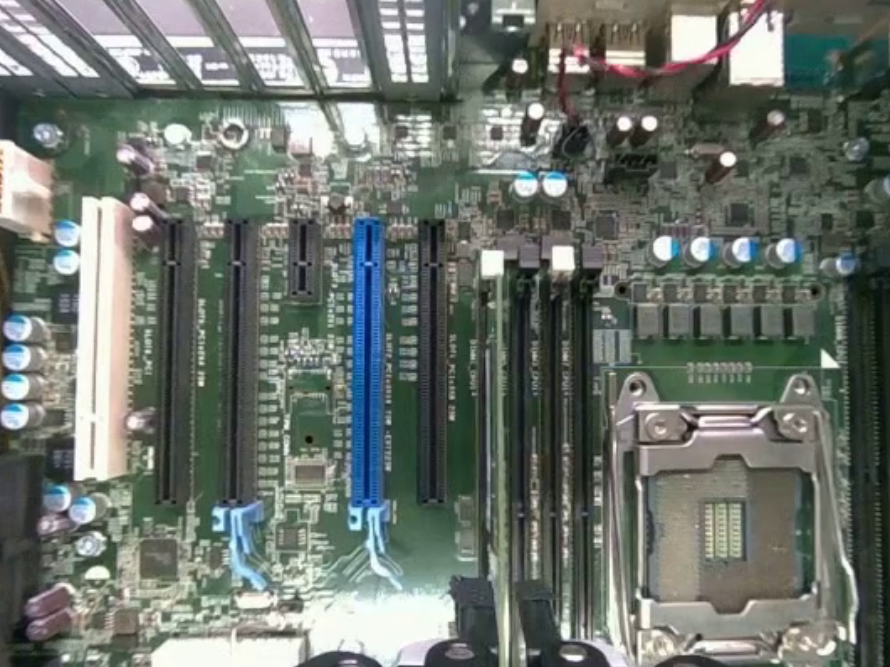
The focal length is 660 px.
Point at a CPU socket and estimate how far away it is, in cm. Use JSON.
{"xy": [727, 560], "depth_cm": 21.7}
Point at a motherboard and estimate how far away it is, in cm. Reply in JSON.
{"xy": [566, 325], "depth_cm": 22.0}
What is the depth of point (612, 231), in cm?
22.3
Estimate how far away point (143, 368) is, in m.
0.215
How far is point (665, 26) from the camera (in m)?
0.204
